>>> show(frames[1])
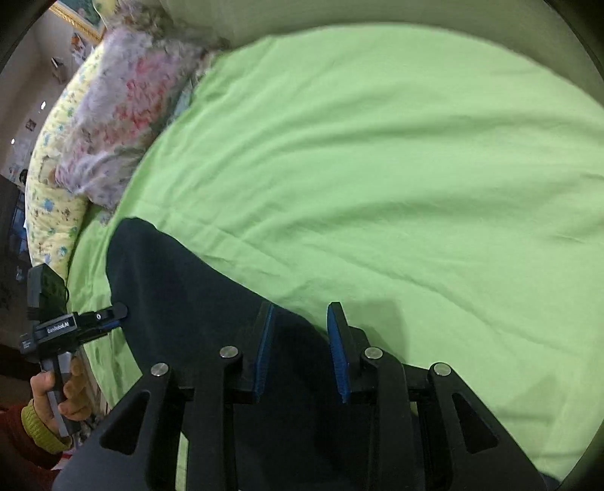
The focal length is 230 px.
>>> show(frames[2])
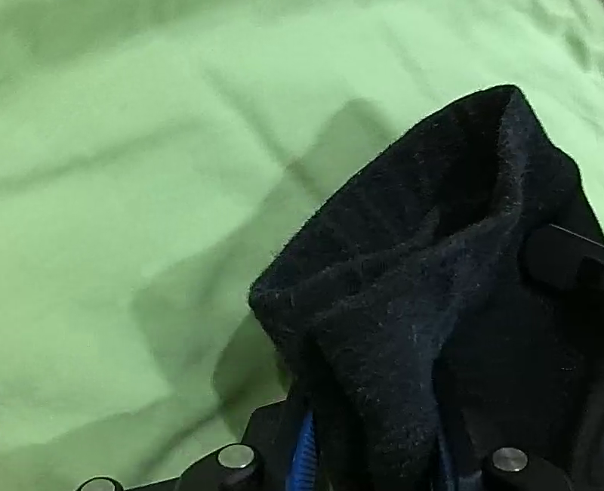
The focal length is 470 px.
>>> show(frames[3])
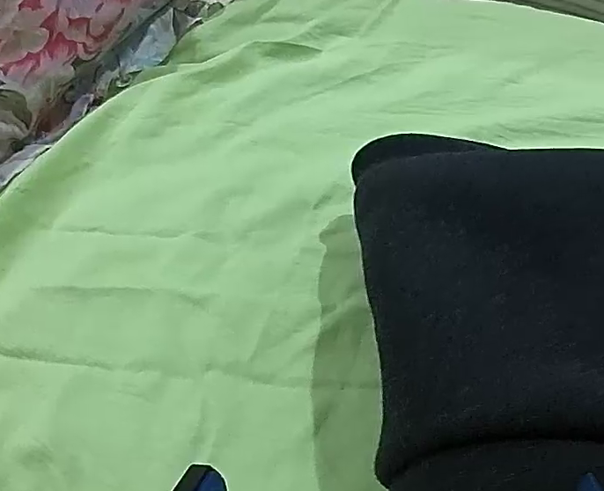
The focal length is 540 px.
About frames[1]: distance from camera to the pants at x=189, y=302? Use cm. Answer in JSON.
{"answer_cm": 16.5}
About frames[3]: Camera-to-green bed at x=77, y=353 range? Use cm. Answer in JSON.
{"answer_cm": 25.6}
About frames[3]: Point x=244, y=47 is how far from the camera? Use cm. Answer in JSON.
{"answer_cm": 41.1}
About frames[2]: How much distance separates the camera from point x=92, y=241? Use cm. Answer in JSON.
{"answer_cm": 12.6}
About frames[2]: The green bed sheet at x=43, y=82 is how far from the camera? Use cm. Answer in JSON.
{"answer_cm": 12.3}
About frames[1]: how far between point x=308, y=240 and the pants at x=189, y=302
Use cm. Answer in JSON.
{"answer_cm": 10.4}
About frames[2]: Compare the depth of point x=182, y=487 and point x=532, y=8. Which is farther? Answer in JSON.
{"answer": "point x=532, y=8"}
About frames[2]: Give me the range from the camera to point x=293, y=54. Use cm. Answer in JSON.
{"answer_cm": 17.1}
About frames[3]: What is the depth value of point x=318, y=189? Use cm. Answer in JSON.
{"answer_cm": 31.9}
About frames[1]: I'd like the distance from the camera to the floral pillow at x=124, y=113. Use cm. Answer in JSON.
{"answer_cm": 25.7}
